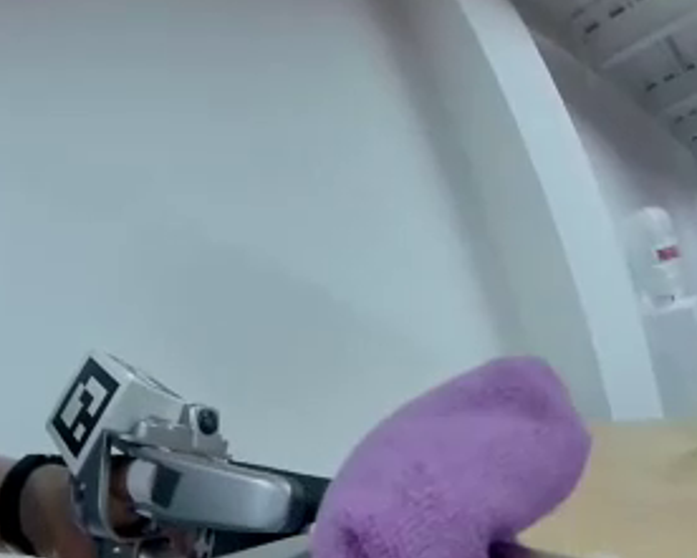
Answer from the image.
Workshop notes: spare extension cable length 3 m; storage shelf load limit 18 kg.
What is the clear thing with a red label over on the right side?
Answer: A plastic bottle
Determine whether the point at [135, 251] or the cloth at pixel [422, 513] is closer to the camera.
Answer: The cloth at pixel [422, 513]
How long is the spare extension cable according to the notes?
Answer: 3 m
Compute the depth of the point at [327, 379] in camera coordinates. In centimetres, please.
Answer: About 88.2cm
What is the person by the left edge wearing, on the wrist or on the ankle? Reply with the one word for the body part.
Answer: Wrist
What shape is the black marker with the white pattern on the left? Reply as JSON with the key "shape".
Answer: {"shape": "square"}
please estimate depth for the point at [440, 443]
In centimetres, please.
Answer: About 8.1cm
